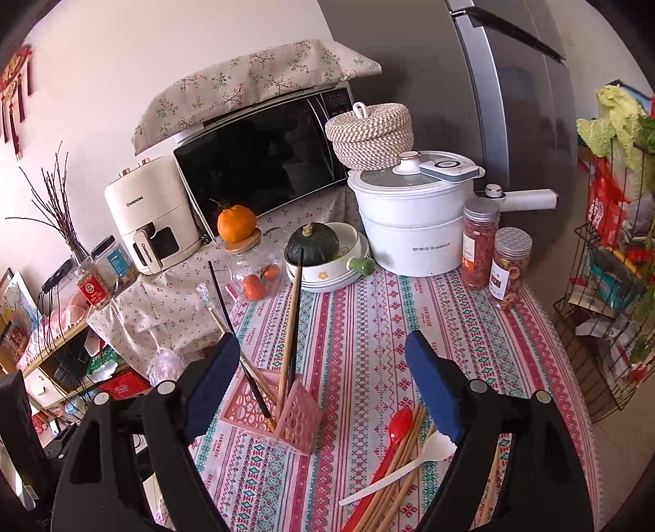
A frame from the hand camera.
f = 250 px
Is the gap between the camera and the white spoon at (409, 465) smaller than 13 cm? Return a boolean.

false

I want to know how far the surface at (278, 237) is from the white spoon at (409, 465). I need it in cm. A rough figure will do. Number only.

49

The red spoon at (399, 423) — depth, in cm? A rough figure will do. Number only.

25

